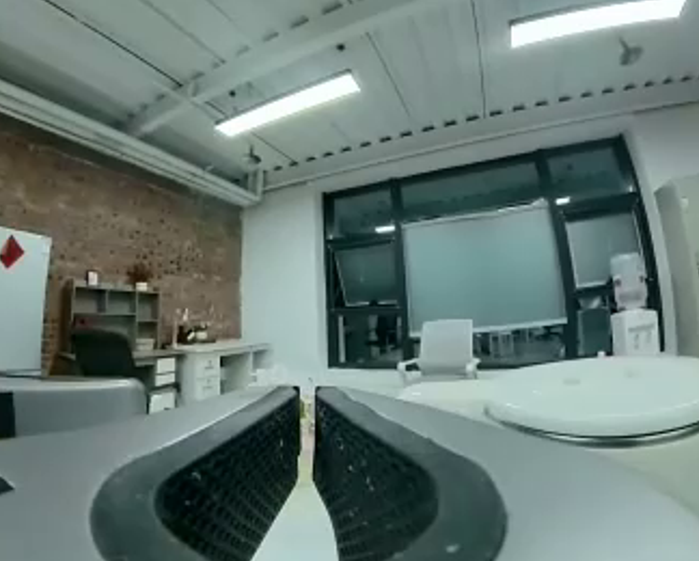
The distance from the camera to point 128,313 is 252.5 cm.
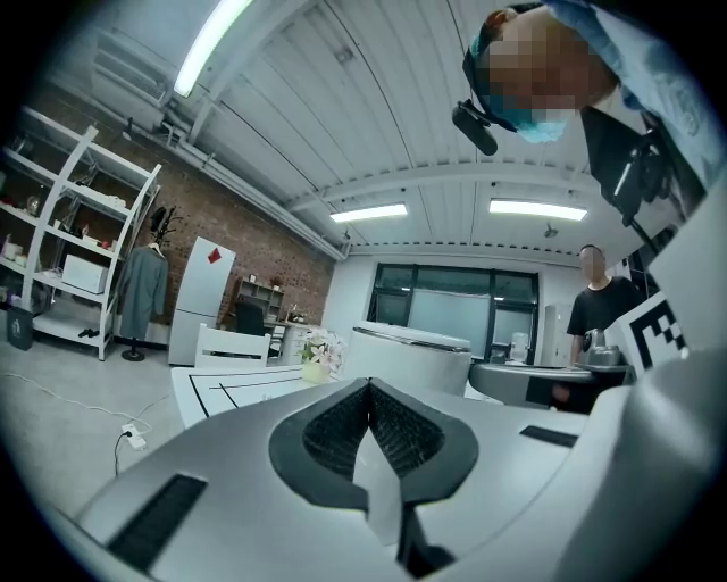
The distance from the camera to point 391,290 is 393.5 cm.
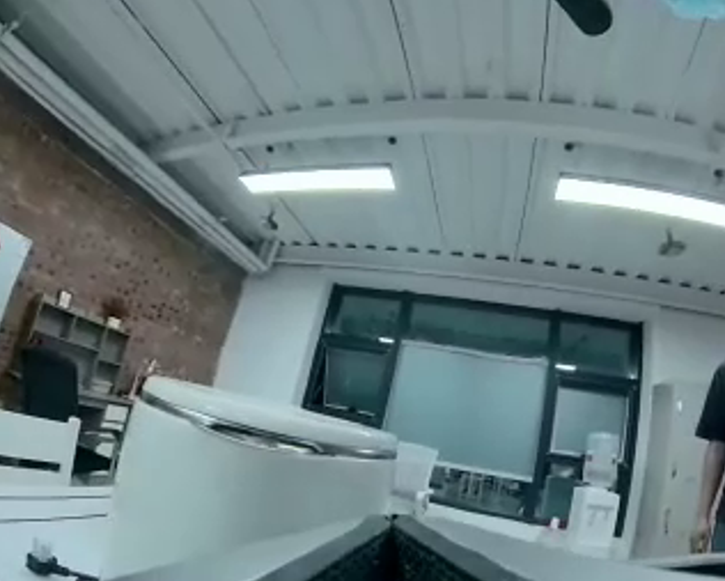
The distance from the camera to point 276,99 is 224.9 cm.
